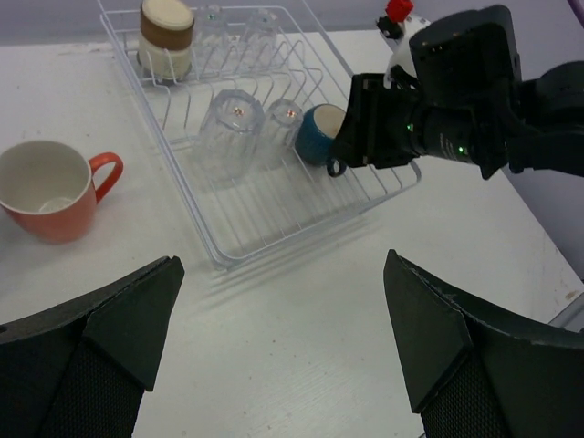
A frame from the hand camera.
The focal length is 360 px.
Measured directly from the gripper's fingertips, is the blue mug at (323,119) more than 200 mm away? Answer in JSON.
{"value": true}
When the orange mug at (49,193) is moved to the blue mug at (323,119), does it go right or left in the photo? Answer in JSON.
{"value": "right"}
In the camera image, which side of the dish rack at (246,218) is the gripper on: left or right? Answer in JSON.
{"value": "right"}
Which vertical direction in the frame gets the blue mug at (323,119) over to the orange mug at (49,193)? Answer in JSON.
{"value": "down"}
